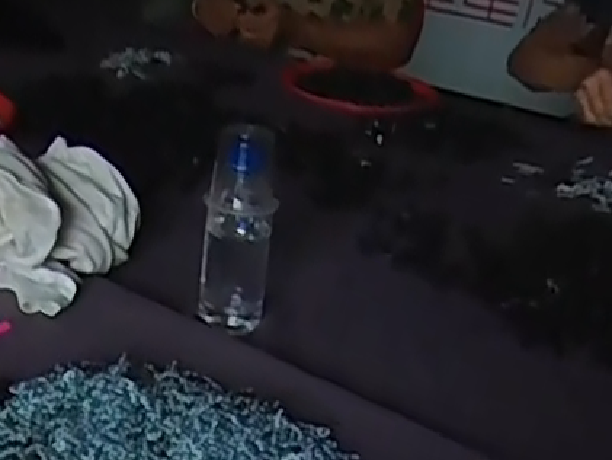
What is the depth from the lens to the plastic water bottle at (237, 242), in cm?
76.8
